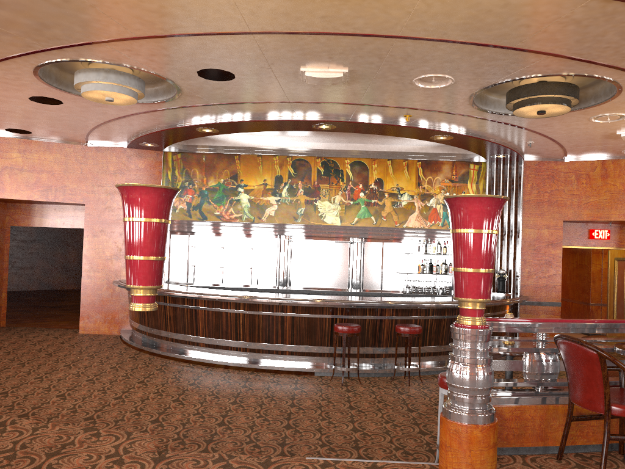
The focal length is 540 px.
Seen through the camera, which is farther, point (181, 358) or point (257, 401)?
point (181, 358)

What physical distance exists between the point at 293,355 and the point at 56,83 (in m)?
4.68

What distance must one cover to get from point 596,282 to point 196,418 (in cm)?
1058

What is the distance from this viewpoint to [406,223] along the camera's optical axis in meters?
10.4

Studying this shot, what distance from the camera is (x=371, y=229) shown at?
1040 centimetres

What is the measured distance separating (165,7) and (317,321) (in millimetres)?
4499

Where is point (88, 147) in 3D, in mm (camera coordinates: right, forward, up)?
(-4260, 10307, 1800)

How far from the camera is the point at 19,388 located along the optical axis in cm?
620

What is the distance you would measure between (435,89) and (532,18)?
1.94m

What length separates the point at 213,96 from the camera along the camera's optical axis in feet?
22.5

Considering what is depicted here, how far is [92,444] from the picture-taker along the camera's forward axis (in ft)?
11.2

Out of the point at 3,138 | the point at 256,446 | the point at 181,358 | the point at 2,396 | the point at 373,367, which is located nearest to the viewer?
the point at 256,446

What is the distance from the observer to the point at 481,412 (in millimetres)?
3103

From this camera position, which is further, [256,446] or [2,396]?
[2,396]

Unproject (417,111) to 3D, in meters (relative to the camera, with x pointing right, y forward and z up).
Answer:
(1.40, 7.22, 1.74)

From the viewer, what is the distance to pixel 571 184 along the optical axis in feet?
33.0

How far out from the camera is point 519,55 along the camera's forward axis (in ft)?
16.8

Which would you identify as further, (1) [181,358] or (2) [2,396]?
(1) [181,358]

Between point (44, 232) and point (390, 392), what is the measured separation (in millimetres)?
17825

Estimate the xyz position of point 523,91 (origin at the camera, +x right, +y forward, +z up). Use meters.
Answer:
(2.40, 6.15, 1.71)

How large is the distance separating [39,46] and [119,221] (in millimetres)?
5220

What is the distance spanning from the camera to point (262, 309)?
24.9 ft

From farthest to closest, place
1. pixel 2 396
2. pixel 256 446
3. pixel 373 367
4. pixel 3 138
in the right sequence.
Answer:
pixel 3 138 → pixel 373 367 → pixel 2 396 → pixel 256 446
